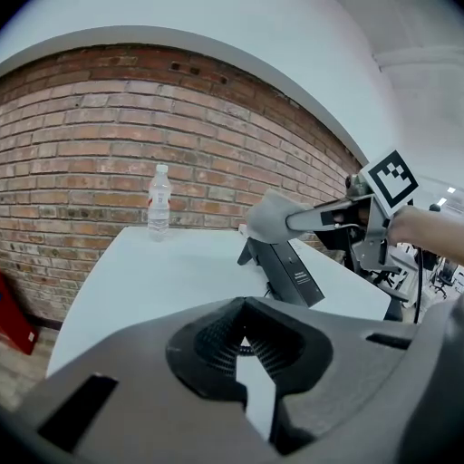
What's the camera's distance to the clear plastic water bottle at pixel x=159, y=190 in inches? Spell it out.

Thirteen inches.

